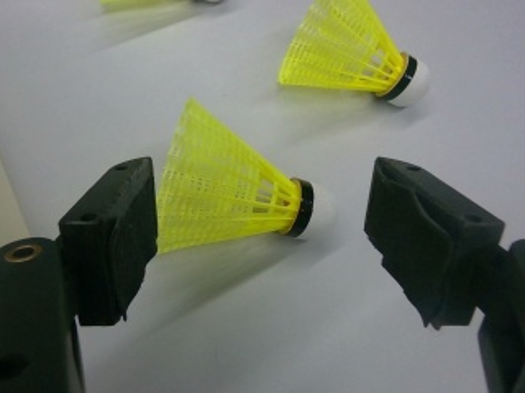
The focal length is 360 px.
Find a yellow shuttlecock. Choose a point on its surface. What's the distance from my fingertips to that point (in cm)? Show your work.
Where the fingertips would meet: at (253, 181), depth ~ 10.8 cm
Yellow shuttlecock: at (343, 54), depth ~ 18.8 cm
Ahead = object depth - fingertip depth = 18.8 - 10.8 = 8.0 cm
Right of the fingertips ~ 5.1 cm
Down from the fingertips ~ -7.1 cm
Distance = sqrt(ahead**2 + right**2 + down**2) = sqrt(8.0**2 + 5.1**2 + (-7.1)**2) = 11.8 cm
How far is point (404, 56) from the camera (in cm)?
19.3
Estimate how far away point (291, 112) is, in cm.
20.6
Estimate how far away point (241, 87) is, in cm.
21.1
